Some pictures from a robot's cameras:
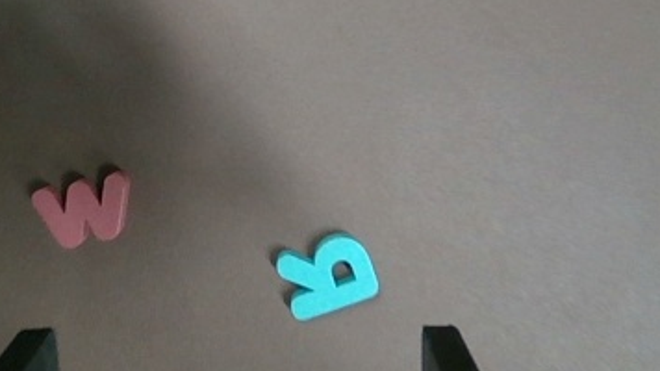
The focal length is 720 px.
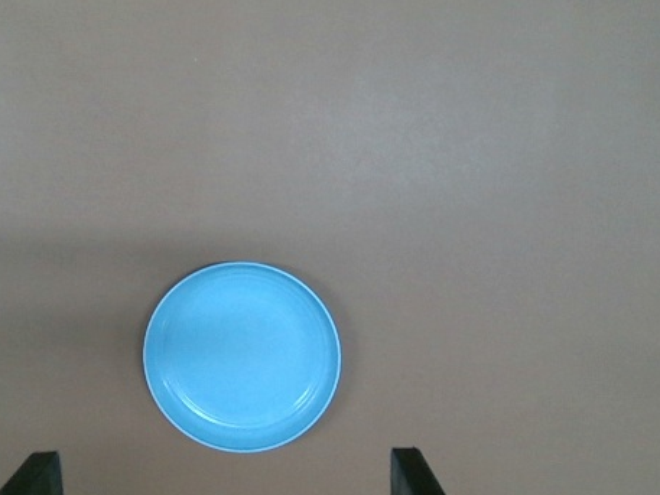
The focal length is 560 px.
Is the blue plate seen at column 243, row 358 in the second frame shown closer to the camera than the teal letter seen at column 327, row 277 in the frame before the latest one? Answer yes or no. no
